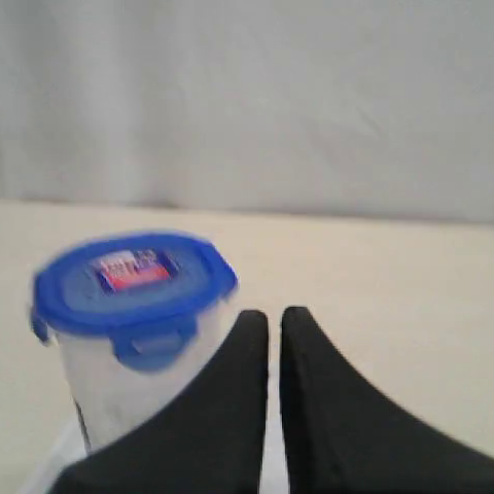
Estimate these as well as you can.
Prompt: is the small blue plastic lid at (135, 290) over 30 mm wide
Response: Yes.

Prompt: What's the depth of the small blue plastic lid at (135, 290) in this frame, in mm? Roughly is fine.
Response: 211 mm.

